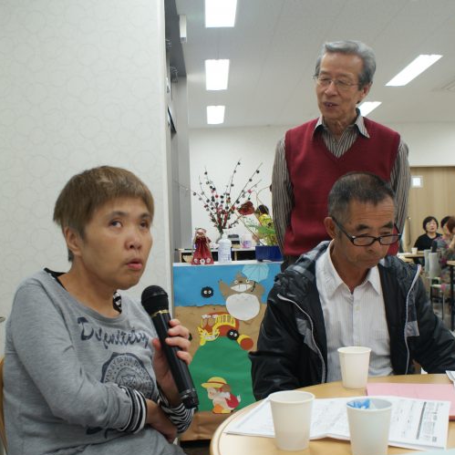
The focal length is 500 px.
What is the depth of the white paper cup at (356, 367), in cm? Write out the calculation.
Edges: (354, 346), (354, 389)
Physical size ≈ 10.7 cm
Size in the image = 389 - 346 = 43 px
Depth = focal length × physical size / size in the image = 500 × 10.7 / 43 = 124.4 cm
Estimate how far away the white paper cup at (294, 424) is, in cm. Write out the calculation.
Edges: (291, 390), (291, 451)
Physical size ≈ 10.9 cm
Size in the image = 451 - 390 = 61 px
Depth = focal length × physical size / size in the image = 500 × 10.9 / 61 = 89.3 cm
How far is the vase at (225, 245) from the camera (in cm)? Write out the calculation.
Edges: (225, 232), (224, 262)
Physical size ≈ 19.2 cm
Size in the image = √((225 - 224)² + (262 - 232)²) = 30 px
Depth = focal length × physical size / size in the image = 500 × 19.2 / 30 = 320.0 cm
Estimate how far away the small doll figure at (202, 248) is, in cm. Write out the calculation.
Edges: (202, 228), (202, 264)
Physical size ≈ 22.1 cm
Size in the image = 264 - 228 = 36 px
Depth = focal length × physical size / size in the image = 500 × 22.1 / 36 = 306.9 cm
